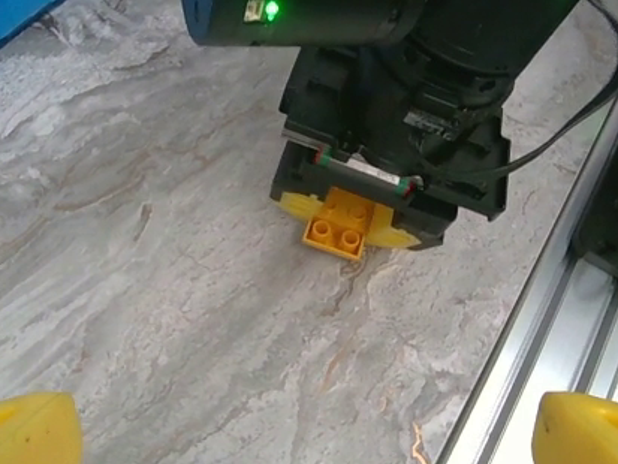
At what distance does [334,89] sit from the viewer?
244 mm

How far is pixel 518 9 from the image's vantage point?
0.167 meters

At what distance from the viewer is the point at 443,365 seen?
30.9cm

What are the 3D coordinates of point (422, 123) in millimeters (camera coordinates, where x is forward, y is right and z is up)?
(211, 41, 39)

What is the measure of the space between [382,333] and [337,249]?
0.050 metres

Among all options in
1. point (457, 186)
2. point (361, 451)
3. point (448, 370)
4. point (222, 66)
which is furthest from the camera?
point (222, 66)

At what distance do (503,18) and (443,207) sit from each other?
0.322ft

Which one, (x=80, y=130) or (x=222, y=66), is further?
(x=222, y=66)

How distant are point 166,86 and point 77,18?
86 mm

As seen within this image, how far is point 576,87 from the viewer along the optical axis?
1.331ft

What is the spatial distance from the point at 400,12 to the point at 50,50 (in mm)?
297

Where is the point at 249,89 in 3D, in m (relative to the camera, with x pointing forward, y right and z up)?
(0.375, -0.039, 0.092)

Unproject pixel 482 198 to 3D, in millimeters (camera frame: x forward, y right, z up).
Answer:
(242, 71, 14)

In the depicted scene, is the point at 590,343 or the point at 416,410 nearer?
the point at 416,410

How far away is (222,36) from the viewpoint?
15.0cm

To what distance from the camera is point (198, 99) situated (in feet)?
1.205

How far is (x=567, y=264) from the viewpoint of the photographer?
344 millimetres

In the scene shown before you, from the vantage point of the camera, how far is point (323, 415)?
11.48 inches

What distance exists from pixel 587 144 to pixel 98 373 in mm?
327

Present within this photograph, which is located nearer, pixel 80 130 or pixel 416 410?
pixel 416 410

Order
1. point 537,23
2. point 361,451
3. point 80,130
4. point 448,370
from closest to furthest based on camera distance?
point 537,23 < point 361,451 < point 448,370 < point 80,130

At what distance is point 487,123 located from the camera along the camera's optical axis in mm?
253

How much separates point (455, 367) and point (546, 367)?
0.050 metres
